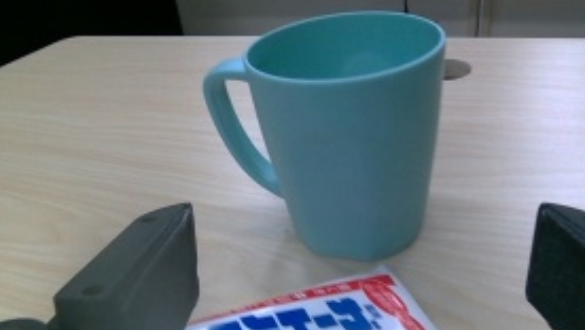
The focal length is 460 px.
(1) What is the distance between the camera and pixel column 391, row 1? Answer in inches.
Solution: 55.6
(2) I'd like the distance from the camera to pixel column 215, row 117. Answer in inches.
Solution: 9.6
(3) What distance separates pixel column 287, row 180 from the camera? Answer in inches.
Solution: 8.5
